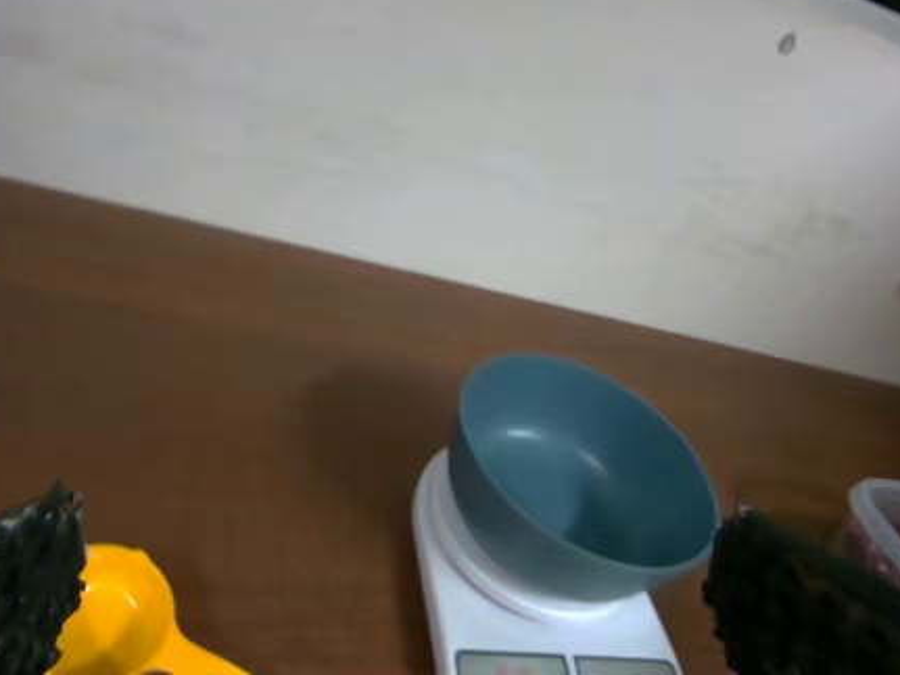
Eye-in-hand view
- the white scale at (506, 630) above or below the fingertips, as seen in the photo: Below.
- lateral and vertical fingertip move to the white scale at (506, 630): 55 millimeters to the right and 261 millimeters down.
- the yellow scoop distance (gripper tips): 294 millimeters.
